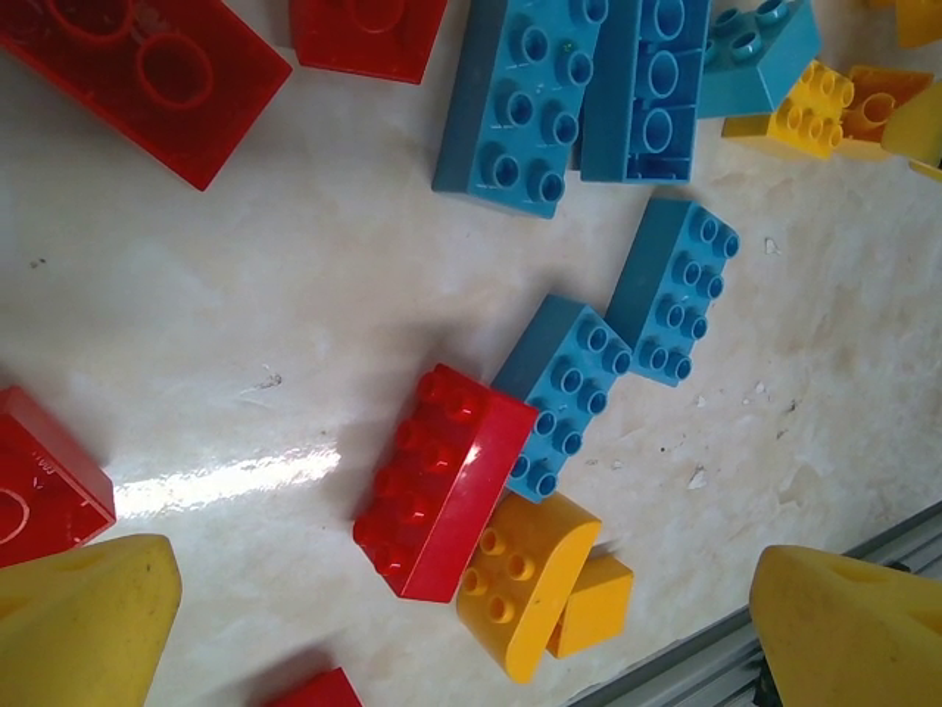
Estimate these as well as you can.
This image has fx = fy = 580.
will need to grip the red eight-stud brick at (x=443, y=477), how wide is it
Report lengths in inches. 1.5 inches.
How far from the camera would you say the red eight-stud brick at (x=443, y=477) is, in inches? 6.4 inches.
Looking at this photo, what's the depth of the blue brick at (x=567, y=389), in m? 0.187 meters.
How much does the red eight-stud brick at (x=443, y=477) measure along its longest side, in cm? 6.3 centimeters.
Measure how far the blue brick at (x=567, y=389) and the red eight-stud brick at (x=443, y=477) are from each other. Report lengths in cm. 5.2 centimeters.
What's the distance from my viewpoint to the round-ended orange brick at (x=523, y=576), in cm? 19.1 centimeters.
